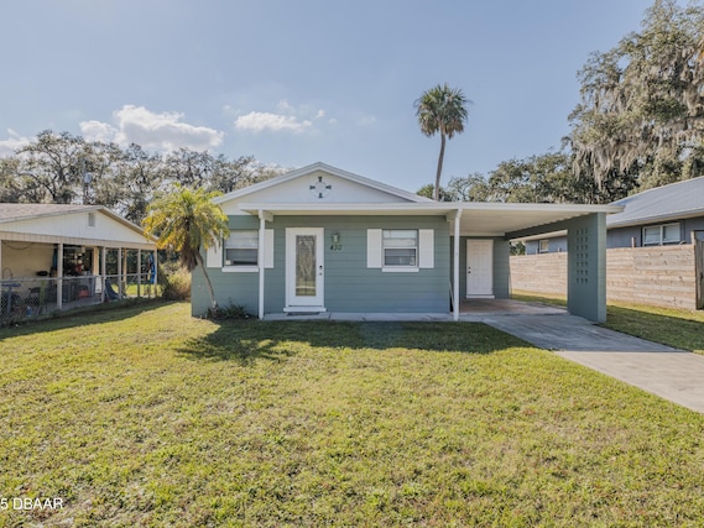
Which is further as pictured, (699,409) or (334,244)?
(334,244)

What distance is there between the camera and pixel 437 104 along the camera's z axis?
20067mm

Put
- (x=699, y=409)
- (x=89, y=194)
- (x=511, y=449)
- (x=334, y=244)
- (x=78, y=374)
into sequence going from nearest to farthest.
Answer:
(x=511, y=449) → (x=699, y=409) → (x=78, y=374) → (x=334, y=244) → (x=89, y=194)

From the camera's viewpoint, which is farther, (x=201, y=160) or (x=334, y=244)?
(x=201, y=160)

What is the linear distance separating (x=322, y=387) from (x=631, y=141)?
61.8 feet

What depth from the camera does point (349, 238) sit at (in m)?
9.06

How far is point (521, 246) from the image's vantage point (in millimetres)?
27012

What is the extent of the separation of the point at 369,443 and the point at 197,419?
1541 mm

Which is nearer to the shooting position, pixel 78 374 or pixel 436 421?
pixel 436 421

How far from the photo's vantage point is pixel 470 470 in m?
2.46

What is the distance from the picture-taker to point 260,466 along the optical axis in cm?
255

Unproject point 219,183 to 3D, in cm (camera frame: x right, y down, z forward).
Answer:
(-1107, -675, 3127)

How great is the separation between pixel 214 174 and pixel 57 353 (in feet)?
94.0

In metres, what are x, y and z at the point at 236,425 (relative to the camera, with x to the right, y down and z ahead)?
(-0.97, 1.36, 3.13)

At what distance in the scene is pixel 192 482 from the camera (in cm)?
237

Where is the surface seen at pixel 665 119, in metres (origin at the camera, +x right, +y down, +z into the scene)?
(12.69, -5.87, 14.75)

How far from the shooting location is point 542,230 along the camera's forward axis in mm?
10497

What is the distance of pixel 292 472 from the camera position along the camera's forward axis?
2465mm

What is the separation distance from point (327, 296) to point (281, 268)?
1.31 metres

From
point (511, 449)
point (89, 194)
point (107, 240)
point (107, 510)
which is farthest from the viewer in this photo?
point (89, 194)

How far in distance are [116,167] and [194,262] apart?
26668 millimetres

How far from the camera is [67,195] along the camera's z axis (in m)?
27.5

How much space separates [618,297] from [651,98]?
9.11 metres
